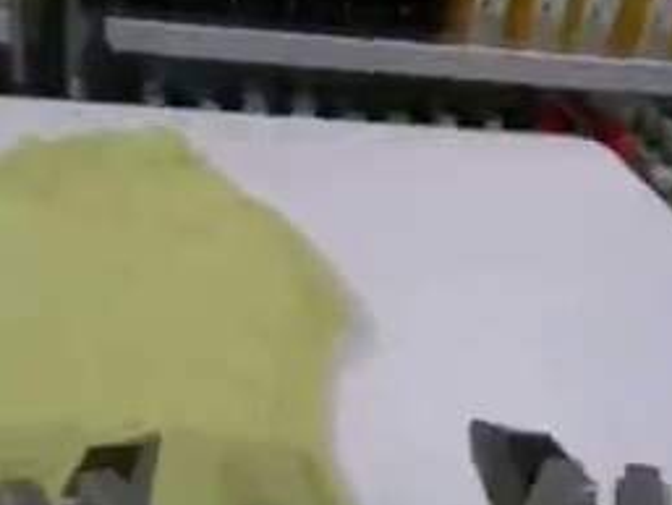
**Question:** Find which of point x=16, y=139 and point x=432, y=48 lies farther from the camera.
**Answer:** Point x=432, y=48

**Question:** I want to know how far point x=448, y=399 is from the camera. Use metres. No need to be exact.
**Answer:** 0.36m

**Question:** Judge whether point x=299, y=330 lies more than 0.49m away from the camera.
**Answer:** No

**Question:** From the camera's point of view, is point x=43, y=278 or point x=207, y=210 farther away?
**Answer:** Point x=207, y=210

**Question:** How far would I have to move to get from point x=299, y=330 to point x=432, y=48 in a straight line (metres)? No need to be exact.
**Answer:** 0.78m

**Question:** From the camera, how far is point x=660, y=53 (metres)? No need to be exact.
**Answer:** 1.14m

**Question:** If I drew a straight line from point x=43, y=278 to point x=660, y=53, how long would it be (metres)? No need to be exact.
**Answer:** 0.97m

